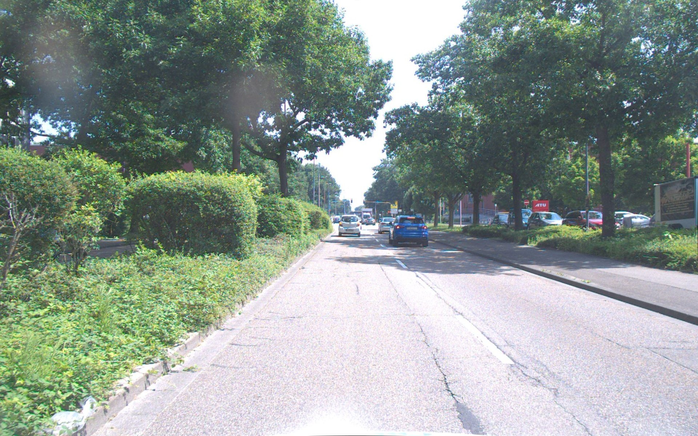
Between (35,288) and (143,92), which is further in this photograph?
(143,92)

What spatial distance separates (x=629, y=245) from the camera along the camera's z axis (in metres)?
18.0

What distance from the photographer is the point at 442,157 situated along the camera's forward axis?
141 feet

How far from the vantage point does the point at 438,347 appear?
7.03 meters

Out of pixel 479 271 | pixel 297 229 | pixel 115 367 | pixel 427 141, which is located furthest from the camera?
pixel 427 141

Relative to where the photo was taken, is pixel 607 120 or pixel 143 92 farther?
pixel 143 92

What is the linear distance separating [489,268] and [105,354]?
14670mm

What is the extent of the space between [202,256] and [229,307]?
406 centimetres

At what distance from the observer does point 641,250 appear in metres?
16.8

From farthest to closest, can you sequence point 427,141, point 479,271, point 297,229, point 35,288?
1. point 427,141
2. point 297,229
3. point 479,271
4. point 35,288

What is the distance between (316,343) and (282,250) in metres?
11.0

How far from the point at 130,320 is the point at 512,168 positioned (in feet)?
89.9

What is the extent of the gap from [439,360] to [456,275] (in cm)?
971

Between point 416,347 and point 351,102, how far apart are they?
2775 centimetres

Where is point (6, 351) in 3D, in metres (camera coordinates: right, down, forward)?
(-2.75, 1.03, 4.63)

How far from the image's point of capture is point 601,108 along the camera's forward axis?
826 inches

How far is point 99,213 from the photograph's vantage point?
424 inches

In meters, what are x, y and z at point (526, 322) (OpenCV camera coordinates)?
(2.59, 1.54, 8.83)

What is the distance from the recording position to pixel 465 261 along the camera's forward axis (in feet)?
67.4

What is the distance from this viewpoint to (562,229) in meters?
28.3

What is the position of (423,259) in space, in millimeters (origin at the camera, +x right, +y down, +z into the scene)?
(2536, 1590, 21704)

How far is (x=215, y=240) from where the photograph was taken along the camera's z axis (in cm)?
1241

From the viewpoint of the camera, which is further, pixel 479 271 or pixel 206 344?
pixel 479 271
